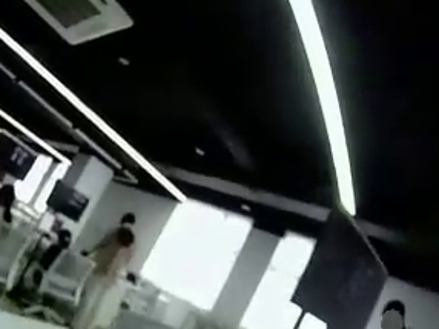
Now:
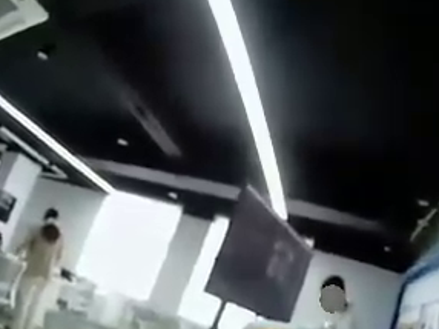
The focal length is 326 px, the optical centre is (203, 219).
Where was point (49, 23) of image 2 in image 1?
[133, 30]
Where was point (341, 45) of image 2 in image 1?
[419, 66]
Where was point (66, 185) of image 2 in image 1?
[138, 190]
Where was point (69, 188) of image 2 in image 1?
[141, 193]
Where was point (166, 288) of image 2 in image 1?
[230, 300]
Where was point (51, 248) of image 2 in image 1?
[122, 250]
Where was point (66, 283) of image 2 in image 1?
[131, 286]
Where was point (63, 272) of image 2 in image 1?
[129, 275]
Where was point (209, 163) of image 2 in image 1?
[284, 178]
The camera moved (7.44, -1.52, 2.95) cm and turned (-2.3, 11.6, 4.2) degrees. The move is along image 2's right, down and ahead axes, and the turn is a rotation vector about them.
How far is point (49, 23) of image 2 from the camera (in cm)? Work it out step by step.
Same point in image 1: (133, 30)
Lens distortion: too large to triangulate
Depth ≈ 207.4 cm
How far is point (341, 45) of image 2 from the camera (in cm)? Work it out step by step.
Same point in image 1: (419, 66)
Lens distortion: too large to triangulate
Depth ≈ 164.5 cm
